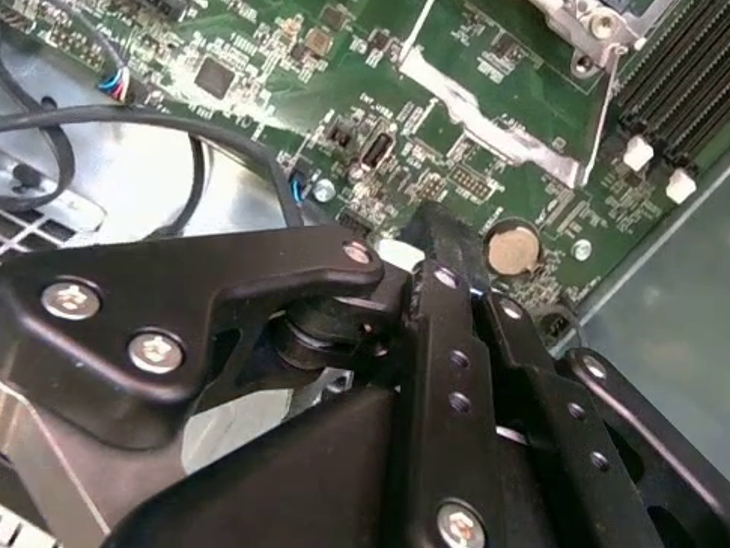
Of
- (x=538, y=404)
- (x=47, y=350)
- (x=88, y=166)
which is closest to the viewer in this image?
(x=47, y=350)

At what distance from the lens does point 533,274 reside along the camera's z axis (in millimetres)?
234

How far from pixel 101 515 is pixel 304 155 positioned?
0.169 meters

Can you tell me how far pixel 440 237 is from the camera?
0.483 ft

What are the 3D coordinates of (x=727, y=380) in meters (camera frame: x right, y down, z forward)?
(0.102, 0.030, 0.161)

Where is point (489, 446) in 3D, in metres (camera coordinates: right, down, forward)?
(0.016, 0.023, 0.077)

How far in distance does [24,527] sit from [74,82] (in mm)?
152

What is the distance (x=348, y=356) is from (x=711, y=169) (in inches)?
6.79

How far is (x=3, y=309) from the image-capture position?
0.069 meters

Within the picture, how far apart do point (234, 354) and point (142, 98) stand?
0.479 ft

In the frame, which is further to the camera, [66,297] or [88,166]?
[88,166]

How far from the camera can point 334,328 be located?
11.1 centimetres

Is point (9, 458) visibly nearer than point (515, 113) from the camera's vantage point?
Yes

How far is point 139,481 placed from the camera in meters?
0.067

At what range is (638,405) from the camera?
0.363 ft

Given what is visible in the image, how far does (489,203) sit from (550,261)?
0.116ft

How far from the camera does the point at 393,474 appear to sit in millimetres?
71

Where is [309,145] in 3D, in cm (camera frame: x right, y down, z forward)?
(-2.0, -4.6, 21.5)

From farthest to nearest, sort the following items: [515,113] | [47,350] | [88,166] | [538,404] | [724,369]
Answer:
1. [88,166]
2. [515,113]
3. [724,369]
4. [538,404]
5. [47,350]

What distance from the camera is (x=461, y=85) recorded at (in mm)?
203

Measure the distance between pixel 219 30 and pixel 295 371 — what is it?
5.40 inches

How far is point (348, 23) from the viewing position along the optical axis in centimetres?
19.6

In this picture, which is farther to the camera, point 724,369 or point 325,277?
point 724,369
